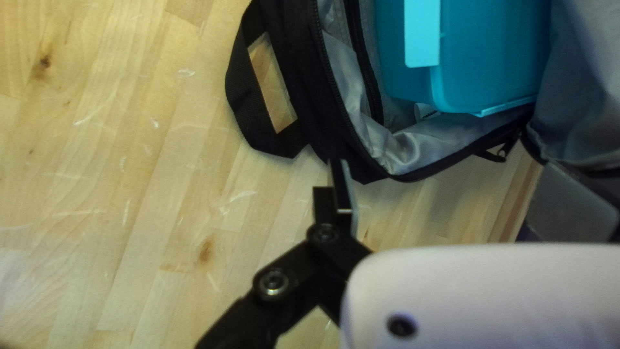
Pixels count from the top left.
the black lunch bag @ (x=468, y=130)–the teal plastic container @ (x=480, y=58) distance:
6.5 cm
